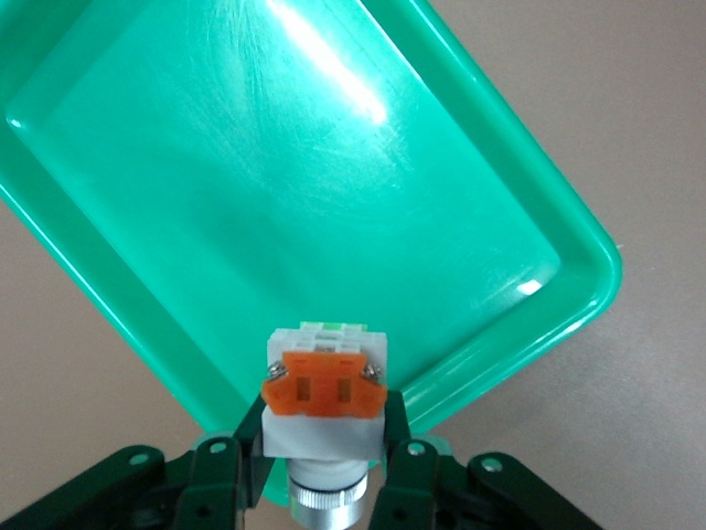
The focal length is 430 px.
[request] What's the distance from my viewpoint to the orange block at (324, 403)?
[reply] 124 mm.
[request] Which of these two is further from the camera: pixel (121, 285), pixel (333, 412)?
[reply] Pixel (121, 285).
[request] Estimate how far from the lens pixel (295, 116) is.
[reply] 245 mm.
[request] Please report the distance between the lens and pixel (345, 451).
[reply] 126 mm.
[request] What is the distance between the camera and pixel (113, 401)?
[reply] 300 mm.
